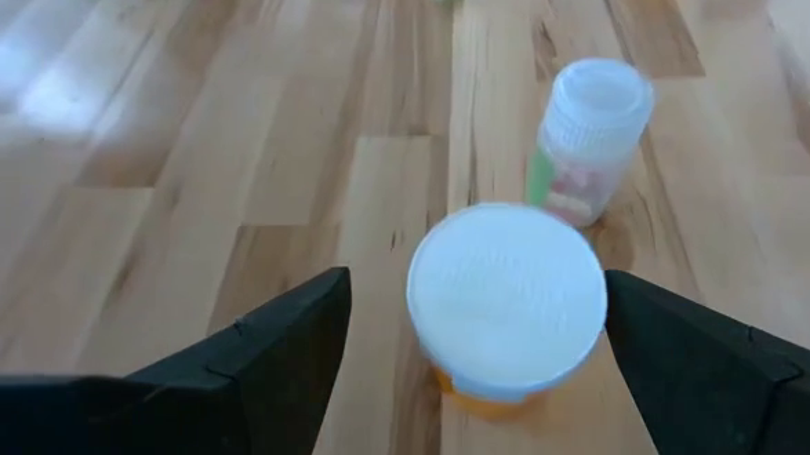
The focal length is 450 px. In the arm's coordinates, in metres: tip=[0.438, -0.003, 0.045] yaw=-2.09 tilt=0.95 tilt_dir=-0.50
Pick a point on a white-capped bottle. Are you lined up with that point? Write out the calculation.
White-capped bottle: pixel (599, 108)
Going straight down, the gripper lands at: (485, 291)
Error right in the image ~ 0.037 m
Error up in the image ~ 0.057 m
Image right, in the arm's axes = (cos(yaw), sin(yaw)) = (cos(-2.09), sin(-2.09)) = (-0.496, -0.868)
Image up, in the arm's axes = (-sin(yaw), cos(yaw)) = (0.868, -0.496)
Move = error right * image right + error up * image up = 0.037 * (-0.496, -0.868) + 0.057 * (0.868, -0.496) = (0.031, -0.060) m
New position = tip + move = (0.438, -0.003) + (0.031, -0.060) = (0.469, -0.063) m
Distance to move = sqrt(0.031**2 + (-0.060)**2) = 0.068 m
Lined up (within 0.02 m)? 0.068 >= 0.02, so no
